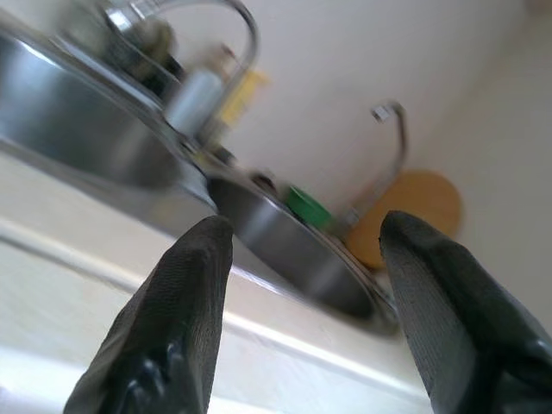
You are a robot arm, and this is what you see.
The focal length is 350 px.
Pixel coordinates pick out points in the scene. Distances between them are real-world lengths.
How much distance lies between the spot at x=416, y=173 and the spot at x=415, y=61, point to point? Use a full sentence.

In the real scene, the spot at x=416, y=173 and the spot at x=415, y=61 are separated by 27.0 centimeters, point to point.

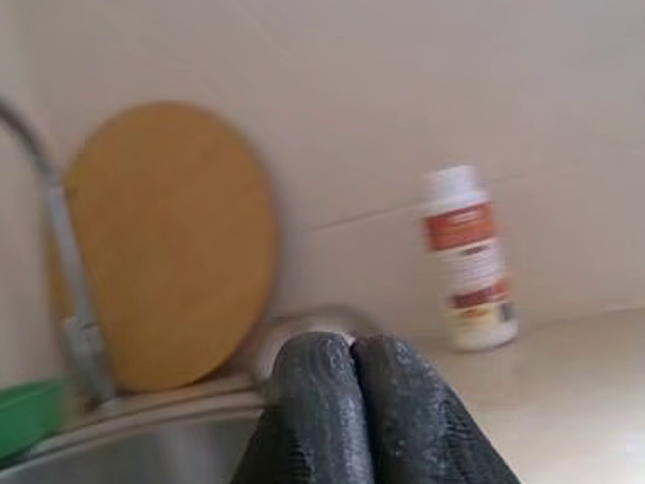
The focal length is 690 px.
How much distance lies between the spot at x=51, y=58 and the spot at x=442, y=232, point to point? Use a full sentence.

In the real scene, the spot at x=51, y=58 and the spot at x=442, y=232 are separated by 53.2 centimeters, point to point.

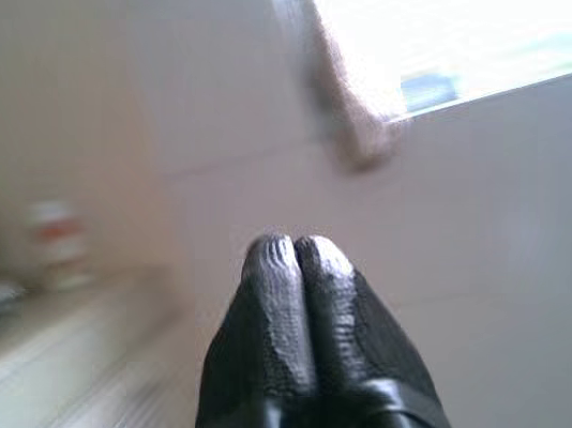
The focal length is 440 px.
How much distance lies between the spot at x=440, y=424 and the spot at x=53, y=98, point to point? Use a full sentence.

In the real scene, the spot at x=440, y=424 and the spot at x=53, y=98 are separated by 82.5 centimeters, point to point.

